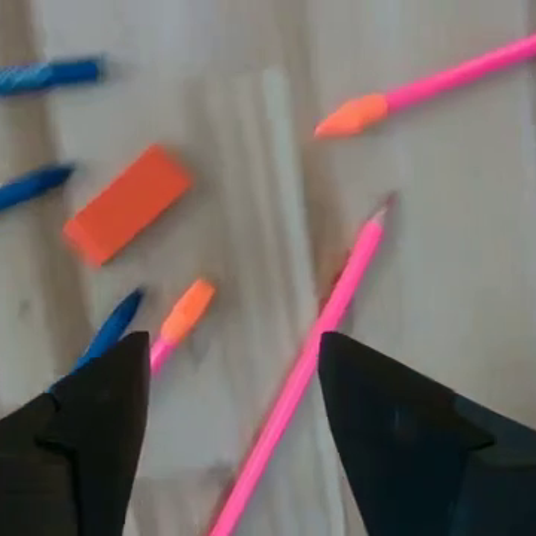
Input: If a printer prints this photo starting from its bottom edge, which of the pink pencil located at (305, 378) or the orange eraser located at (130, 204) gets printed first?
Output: The pink pencil.
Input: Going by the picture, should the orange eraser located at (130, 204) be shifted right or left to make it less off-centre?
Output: Right.
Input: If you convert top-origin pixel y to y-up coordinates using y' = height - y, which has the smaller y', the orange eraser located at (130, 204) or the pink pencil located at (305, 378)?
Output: The pink pencil.
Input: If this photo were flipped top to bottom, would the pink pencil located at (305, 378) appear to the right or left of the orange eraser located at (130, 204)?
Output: Right.
